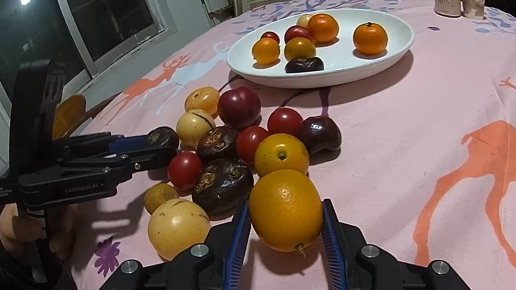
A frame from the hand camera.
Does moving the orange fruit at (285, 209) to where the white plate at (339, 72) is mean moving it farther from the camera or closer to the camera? farther
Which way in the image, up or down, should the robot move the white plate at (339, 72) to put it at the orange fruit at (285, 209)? down
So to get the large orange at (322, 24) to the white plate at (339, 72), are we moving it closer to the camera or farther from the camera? closer
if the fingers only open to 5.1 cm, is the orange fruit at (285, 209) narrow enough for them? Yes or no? yes
